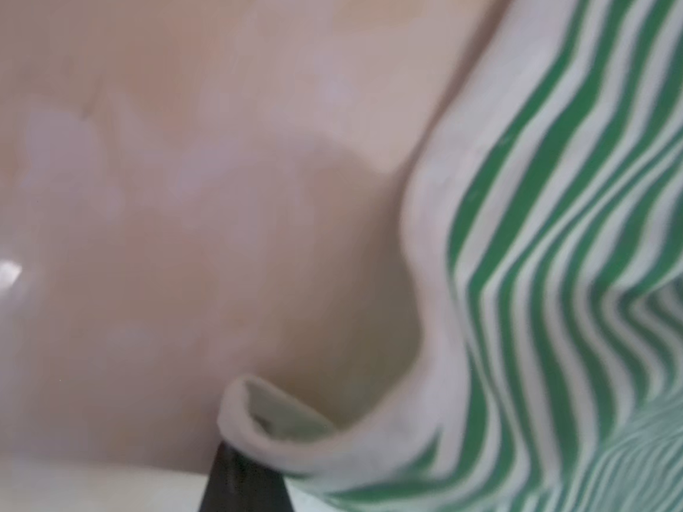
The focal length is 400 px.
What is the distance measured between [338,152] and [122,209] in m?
0.042

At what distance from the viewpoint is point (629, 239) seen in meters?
0.117

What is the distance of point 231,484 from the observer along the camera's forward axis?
7.7 cm

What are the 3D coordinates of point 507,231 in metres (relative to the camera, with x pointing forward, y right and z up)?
(0.101, 0.035, 0.005)

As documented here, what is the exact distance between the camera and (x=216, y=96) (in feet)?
0.209

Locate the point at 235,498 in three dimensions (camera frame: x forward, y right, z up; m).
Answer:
(0.074, -0.020, -0.043)

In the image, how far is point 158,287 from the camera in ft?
0.236

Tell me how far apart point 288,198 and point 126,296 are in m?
0.036

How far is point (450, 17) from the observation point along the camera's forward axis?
0.076 metres

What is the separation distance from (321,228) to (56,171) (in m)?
0.050

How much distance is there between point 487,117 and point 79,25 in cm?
7.6

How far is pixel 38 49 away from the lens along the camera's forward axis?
5.0cm

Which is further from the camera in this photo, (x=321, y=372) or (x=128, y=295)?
(x=321, y=372)

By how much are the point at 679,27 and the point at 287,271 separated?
0.091 m

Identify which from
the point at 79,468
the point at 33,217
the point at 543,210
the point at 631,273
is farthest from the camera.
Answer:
the point at 631,273

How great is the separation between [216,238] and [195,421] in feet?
0.140

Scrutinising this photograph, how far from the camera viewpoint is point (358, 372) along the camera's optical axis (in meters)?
0.102

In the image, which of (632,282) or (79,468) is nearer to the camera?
(79,468)

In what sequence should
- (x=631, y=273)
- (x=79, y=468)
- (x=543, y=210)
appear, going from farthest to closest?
(x=631, y=273) > (x=543, y=210) > (x=79, y=468)

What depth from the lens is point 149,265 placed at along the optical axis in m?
0.070

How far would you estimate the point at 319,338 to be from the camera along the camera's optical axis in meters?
0.093

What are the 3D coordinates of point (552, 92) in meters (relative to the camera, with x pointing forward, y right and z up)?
(0.091, 0.040, 0.031)

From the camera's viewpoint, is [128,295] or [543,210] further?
[543,210]
